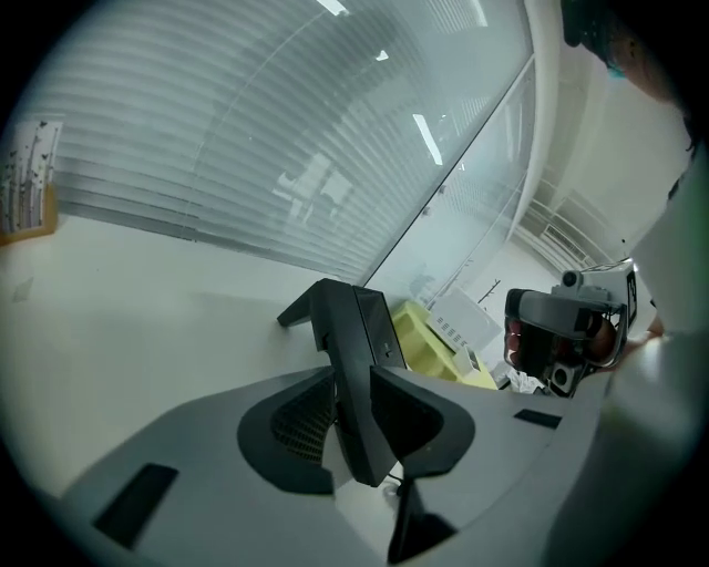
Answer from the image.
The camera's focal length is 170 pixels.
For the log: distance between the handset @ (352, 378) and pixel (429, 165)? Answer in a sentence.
It's about 55 cm.
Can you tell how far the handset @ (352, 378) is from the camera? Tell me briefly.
13 cm.
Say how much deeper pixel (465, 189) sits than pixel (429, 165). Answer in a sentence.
The gap is 17 cm.
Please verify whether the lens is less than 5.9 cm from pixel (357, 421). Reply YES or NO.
NO.
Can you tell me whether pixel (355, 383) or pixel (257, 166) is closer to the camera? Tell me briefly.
Pixel (355, 383), I think.
